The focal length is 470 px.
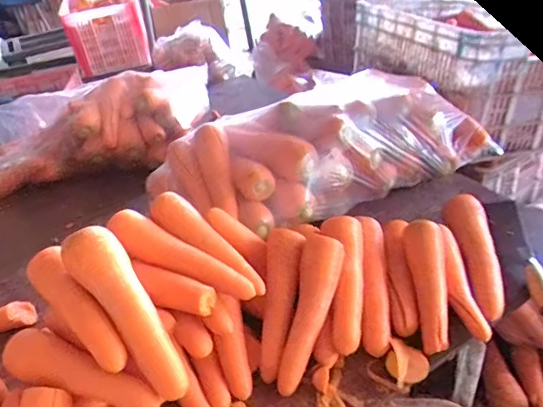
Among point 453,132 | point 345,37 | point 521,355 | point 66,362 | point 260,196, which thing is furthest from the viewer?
point 345,37

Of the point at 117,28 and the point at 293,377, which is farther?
the point at 117,28

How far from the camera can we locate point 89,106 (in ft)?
3.42

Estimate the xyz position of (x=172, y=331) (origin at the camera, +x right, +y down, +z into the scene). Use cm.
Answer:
(-12.4, 16.1, 59.6)

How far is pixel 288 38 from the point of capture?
6.479 feet

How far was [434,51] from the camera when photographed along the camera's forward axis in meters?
1.01

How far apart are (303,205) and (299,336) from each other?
20.4 cm

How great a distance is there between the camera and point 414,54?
107.1 cm

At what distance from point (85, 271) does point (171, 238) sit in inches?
4.49

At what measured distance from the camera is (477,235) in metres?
0.72

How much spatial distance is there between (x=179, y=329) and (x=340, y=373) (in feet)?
0.70

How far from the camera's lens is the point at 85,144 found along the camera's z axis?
1.03 metres

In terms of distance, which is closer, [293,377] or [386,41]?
[293,377]

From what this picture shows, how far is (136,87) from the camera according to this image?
3.570ft

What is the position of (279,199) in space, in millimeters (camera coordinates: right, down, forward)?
(12, -6, 758)

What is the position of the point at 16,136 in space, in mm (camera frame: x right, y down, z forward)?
(-629, -166, 1167)

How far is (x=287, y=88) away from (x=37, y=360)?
4.746 ft

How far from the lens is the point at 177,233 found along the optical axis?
2.172 feet

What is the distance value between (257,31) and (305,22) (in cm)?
34.2

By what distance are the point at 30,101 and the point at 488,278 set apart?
1061 mm

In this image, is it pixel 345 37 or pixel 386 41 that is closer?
pixel 386 41

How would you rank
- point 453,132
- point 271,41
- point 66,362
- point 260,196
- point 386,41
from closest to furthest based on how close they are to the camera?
point 66,362
point 260,196
point 453,132
point 386,41
point 271,41

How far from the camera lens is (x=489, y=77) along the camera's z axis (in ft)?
2.74
